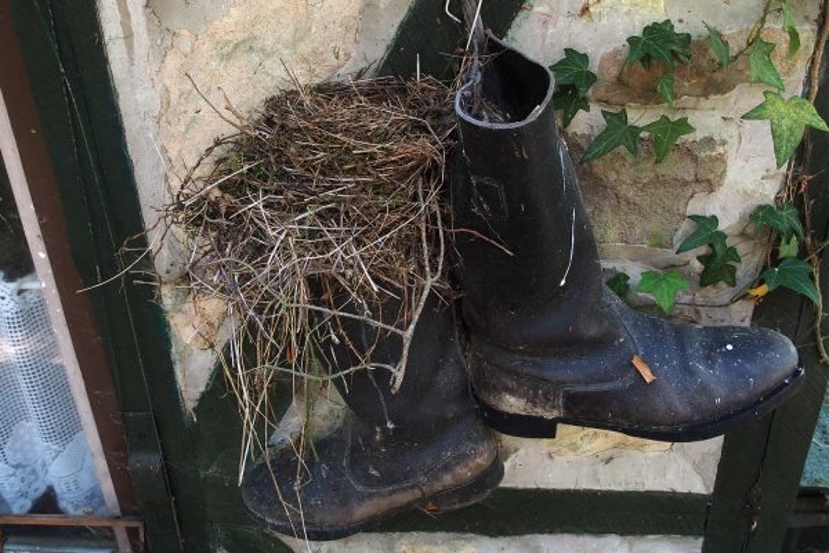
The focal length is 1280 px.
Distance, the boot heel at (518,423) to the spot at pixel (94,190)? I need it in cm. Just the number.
45.1
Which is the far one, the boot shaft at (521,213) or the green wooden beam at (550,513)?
green wooden beam
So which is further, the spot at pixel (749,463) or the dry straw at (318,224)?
spot at pixel (749,463)
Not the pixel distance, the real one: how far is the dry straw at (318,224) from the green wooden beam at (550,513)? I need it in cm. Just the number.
47.4
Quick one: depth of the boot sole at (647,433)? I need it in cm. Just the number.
117.5
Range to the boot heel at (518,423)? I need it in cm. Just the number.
118.7
